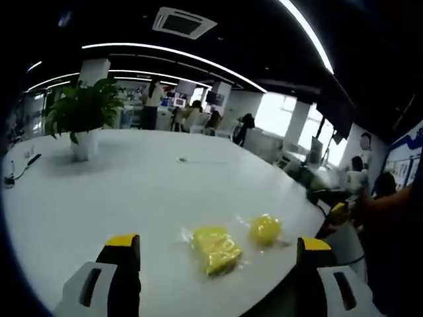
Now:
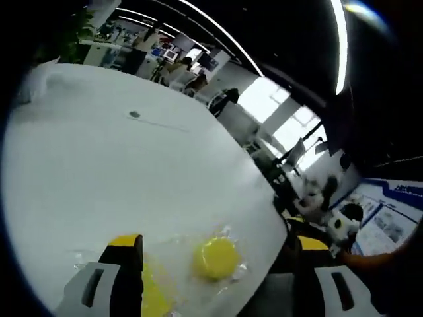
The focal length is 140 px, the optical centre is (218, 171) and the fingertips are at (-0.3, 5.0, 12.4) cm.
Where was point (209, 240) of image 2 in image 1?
[259, 218]
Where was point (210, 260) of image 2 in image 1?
[263, 229]
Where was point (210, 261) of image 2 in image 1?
[263, 229]
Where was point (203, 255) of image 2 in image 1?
[259, 225]
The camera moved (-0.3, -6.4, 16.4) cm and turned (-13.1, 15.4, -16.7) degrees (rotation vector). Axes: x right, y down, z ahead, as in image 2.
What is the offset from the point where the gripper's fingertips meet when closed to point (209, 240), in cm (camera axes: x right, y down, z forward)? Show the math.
In image 1: (259, 218)
Lens distortion: small
Corrected for the turn = (259, 218) rotated by (13.1, -15.4, 16.7) degrees = (210, 187)
Parallax in y = 187 - 240 = -53 px
Pixels from centre = 187 - 171 = 16 px
Depth = (focal length * move down - pixels from centre * move ahead) / parallax = (140 * (-6.4) - 16 * 16.4) / (-53) = (-896 - 262.4) / (-53) = -1158.4 / (-53) = 21.9 cm
Right of the camera: about -1.5 cm
Down from the camera: about 11.8 cm
Offset = (right, down, depth) - fingertips = (-1.5, 11.8, 21.9) - (-0.3, 5.0, 12.4) = (-1.2, 6.8, 9.5) cm
Between the fingers? no
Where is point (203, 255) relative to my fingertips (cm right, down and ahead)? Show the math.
In image 1: (259, 225)
Lens distortion: too large to triangulate
Depth: about 19.2 cm
Right of the camera: about -2.3 cm
Down from the camera: about 13.3 cm
Offset = (right, down, depth) - fingertips = (-2.3, 13.3, 19.2) - (-0.3, 5.0, 12.4) = (-2.0, 8.3, 6.8) cm
Between the fingers? no
